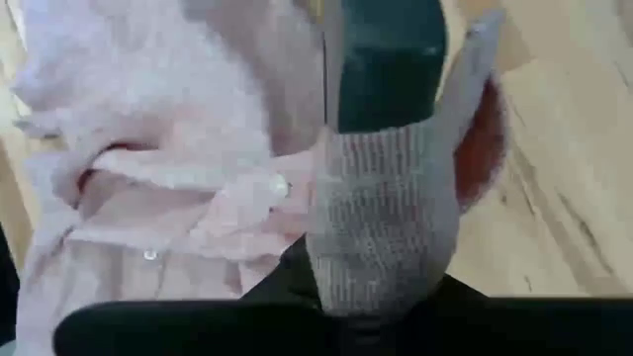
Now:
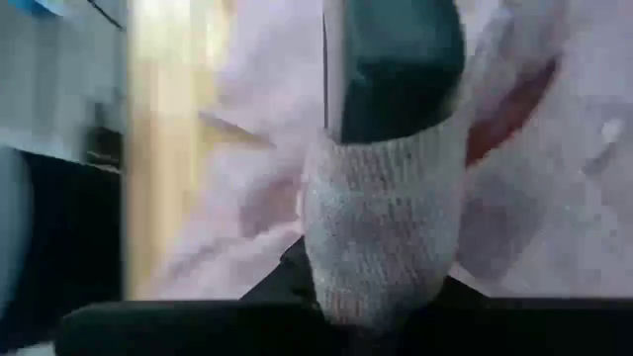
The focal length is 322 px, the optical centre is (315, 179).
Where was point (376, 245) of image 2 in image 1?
on the gripper
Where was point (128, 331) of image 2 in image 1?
on the gripper
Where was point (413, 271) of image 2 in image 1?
on the gripper
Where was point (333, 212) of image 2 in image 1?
moved
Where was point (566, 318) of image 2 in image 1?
on the gripper
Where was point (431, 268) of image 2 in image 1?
on the gripper
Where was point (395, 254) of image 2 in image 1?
on the gripper
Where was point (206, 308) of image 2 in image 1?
on the gripper
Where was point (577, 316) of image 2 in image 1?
on the gripper
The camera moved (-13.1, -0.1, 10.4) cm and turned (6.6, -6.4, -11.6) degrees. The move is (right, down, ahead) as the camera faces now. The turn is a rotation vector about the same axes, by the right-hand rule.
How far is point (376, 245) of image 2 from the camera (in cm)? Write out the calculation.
Match in image 1: it moves with the camera, so can't triangulate
Depth ≈ 5.5 cm
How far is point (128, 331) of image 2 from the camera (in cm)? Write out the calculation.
Match in image 1: it moves with the camera, so can't triangulate
Depth ≈ 3.5 cm
